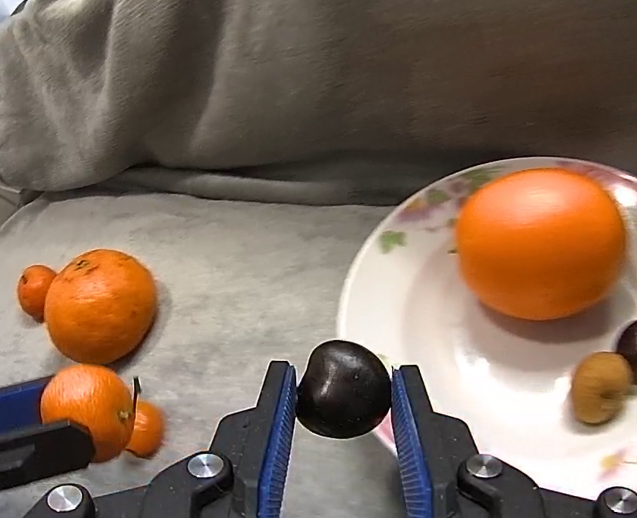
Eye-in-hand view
Q: How far away from the viewer does the spot at pixel column 267, row 350 sit?
A: Around 237mm.
Q: Which sits further from the lens, the glossy dark plum-like fruit located at column 341, row 399 or the spot at pixel column 160, row 362?
A: The spot at pixel column 160, row 362.
Q: Find the depth of the spot at pixel column 13, row 208.
A: Around 481mm.
Q: what is distance between the spot at pixel column 497, row 127 and the glossy dark plum-like fruit located at column 341, row 399
A: Around 170mm.
Q: Which one is more distant from the lens: the spot at pixel column 593, row 485 or the spot at pixel column 442, row 103?
A: The spot at pixel column 442, row 103.
Q: Calculate the distance from the spot at pixel column 13, row 208 to the spot at pixel column 234, row 430.
A: Around 538mm.
Q: What depth does the camera see the spot at pixel column 497, row 127 at?
A: Around 220mm.
Q: how far away is the spot at pixel column 234, row 430 from the camera in this shot
A: Around 92mm.
